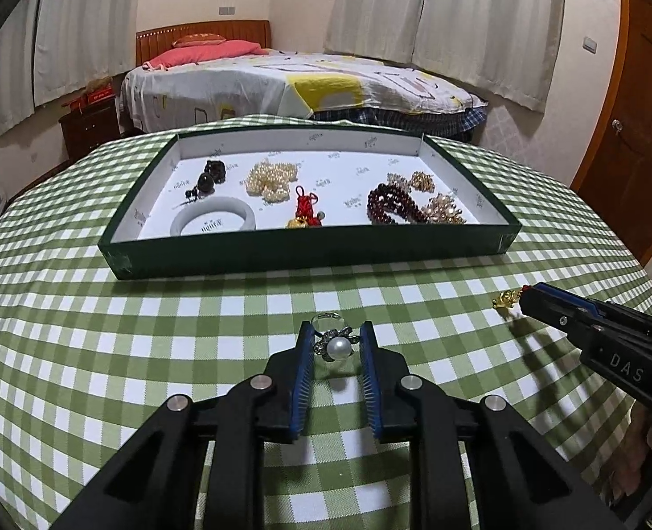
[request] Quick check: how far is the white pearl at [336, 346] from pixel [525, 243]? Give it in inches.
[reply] about 9.9 inches
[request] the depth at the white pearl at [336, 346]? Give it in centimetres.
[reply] about 11.4 centimetres
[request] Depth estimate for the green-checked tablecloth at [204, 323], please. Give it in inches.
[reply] about 5.8 inches
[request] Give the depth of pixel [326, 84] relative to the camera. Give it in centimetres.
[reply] about 51.3 centimetres
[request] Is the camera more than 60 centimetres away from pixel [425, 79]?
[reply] yes
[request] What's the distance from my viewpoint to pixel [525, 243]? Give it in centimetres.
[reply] about 24.0 centimetres
